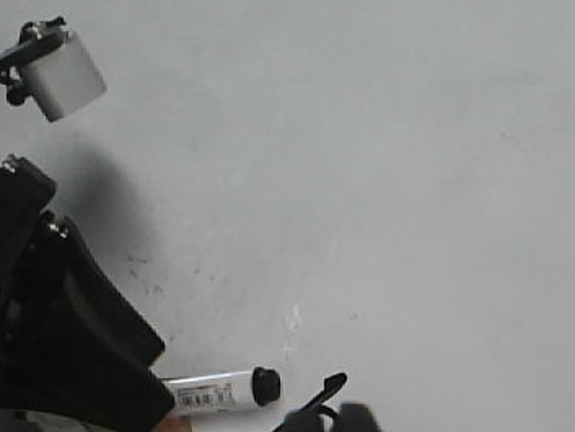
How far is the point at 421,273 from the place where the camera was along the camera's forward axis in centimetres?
32.4

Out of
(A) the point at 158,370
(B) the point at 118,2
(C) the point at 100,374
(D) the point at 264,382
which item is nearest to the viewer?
(C) the point at 100,374

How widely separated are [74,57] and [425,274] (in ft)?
0.521

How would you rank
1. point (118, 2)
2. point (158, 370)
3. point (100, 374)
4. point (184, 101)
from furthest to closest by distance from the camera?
point (118, 2) > point (184, 101) > point (158, 370) > point (100, 374)

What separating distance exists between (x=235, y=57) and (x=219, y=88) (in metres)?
0.017

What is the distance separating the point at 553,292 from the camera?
0.976 ft

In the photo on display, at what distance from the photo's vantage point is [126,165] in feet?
1.346

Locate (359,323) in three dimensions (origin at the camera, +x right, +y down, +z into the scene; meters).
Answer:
(0.030, 0.045, 0.329)

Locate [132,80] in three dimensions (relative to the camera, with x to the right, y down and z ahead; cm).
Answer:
(-8.0, -7.0, 42.7)

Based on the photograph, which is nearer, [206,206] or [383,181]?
[383,181]

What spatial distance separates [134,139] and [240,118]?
0.198 ft

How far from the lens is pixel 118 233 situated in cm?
39.7

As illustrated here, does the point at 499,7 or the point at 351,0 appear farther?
the point at 351,0

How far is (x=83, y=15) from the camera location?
45.9 centimetres

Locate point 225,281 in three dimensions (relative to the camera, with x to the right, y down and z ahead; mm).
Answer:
(-28, 30, 363)

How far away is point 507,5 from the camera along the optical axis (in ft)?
1.128

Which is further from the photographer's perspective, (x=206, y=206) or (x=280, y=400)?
(x=206, y=206)

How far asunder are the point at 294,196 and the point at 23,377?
0.467 feet

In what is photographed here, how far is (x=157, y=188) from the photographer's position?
39.7cm

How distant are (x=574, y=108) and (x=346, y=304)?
0.400 feet

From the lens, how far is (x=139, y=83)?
1.390ft

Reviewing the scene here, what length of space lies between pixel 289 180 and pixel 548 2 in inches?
5.31

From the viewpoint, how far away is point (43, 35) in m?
0.299
